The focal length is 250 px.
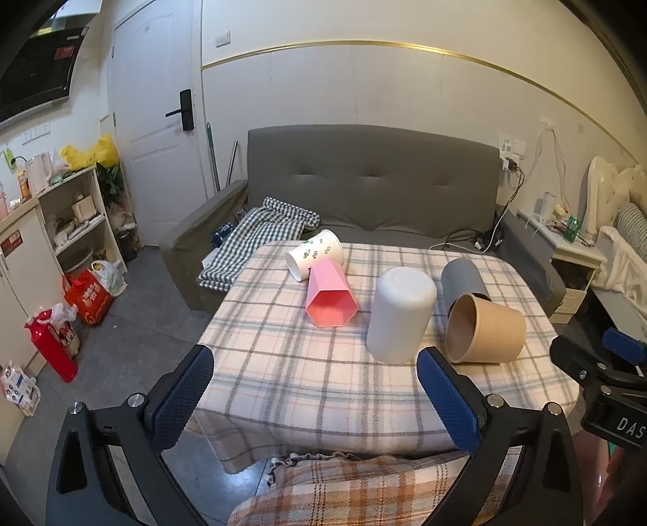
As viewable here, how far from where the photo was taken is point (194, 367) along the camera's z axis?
8.6 cm

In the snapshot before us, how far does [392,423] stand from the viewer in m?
0.217

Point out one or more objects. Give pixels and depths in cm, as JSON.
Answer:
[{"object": "plaid-covered table", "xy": [307, 376], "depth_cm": 27.3}, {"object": "brown paper cup", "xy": [485, 330], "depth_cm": 22.3}, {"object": "checked cloth", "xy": [263, 235], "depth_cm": 89.9}, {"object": "white leaf-printed cup", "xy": [313, 256], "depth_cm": 39.8}, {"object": "pink hexagonal cup", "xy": [332, 297], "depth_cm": 31.8}, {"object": "grey cup", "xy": [463, 279], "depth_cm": 31.3}]

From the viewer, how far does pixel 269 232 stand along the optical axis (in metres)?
0.910

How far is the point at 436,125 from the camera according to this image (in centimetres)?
85.8

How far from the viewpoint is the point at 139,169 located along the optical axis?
1306 millimetres

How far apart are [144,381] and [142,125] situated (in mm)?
1518

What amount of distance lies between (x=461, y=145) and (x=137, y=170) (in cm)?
195.4

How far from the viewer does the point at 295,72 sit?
2.791 feet

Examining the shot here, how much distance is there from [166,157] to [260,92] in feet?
2.435

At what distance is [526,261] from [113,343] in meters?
1.834

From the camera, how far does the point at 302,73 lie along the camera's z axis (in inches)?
33.46

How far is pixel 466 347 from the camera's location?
0.275 meters

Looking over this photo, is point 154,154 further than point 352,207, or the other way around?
point 154,154

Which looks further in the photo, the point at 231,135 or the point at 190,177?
the point at 190,177

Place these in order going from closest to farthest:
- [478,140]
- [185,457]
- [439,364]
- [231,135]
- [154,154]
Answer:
[439,364] → [185,457] → [478,140] → [231,135] → [154,154]

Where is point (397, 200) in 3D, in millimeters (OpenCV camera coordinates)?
(354, -323, 978)

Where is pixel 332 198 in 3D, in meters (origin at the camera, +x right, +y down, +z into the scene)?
(0.078, -0.341, 1.039)
